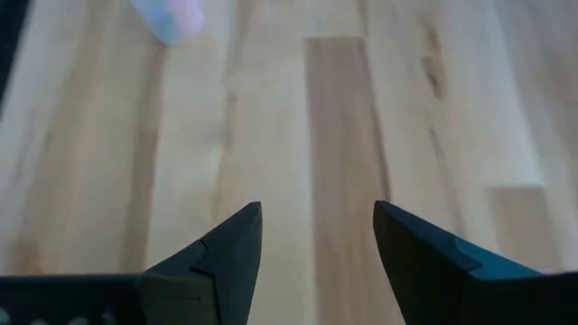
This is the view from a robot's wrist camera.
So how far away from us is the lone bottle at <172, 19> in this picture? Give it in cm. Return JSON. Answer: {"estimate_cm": 16.7}
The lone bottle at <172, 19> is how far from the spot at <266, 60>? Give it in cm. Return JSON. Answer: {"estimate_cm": 5.8}
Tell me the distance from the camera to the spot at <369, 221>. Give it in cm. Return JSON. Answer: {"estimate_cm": 15.7}
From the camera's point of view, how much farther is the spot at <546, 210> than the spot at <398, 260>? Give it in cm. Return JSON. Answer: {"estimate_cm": 7.4}
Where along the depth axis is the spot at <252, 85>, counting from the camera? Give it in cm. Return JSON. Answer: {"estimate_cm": 17.9}
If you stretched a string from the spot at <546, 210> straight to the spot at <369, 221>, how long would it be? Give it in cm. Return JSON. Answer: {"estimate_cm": 9.9}
